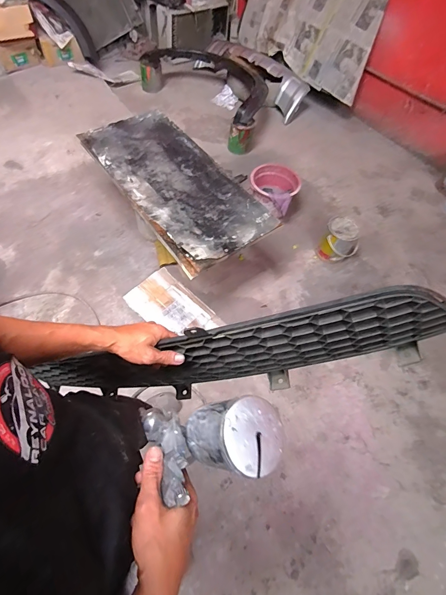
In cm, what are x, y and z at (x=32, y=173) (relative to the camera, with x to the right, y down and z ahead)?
(-114.4, -74.8, 185.6)

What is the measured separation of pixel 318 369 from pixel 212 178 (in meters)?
0.983

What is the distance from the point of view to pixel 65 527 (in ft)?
0.834

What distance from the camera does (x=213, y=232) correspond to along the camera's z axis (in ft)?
4.407

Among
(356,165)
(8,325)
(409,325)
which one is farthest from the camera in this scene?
(356,165)

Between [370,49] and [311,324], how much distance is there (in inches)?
94.21

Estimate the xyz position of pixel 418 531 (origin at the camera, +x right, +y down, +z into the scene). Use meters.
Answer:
(0.675, 0.807, 1.229)

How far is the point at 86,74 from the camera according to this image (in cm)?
227.9

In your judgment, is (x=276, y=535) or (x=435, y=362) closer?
(x=276, y=535)

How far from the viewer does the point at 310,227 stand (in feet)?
6.322

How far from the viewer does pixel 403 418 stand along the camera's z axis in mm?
1417

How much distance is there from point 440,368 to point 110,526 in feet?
5.467

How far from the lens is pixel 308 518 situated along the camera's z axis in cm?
121.4

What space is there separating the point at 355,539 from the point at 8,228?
2044mm

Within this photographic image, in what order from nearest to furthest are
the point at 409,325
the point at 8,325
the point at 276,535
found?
the point at 8,325 < the point at 409,325 < the point at 276,535

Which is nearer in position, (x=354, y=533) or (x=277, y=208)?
(x=354, y=533)

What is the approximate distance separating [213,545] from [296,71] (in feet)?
9.354

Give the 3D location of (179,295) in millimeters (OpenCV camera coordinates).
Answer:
(-218, -17, 1586)

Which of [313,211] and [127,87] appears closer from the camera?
[313,211]

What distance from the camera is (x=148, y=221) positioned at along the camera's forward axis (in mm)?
1316

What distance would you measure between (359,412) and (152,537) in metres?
1.278

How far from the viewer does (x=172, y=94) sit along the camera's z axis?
2.383 m

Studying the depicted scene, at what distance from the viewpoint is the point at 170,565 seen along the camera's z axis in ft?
1.068
